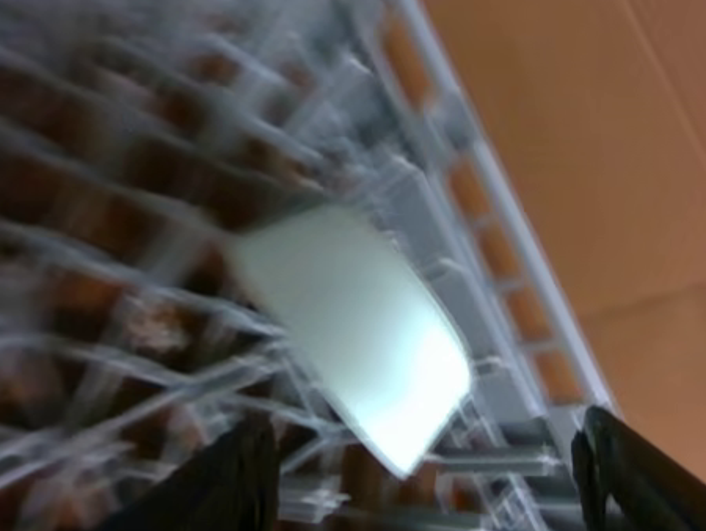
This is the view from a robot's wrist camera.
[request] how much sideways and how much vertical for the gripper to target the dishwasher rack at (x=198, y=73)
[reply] 4.8 inches to the left, 2.1 inches up
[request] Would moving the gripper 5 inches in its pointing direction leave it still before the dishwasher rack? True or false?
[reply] True
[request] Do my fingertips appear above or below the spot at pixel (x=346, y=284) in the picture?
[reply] Below
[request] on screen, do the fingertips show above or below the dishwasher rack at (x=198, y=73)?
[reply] Below
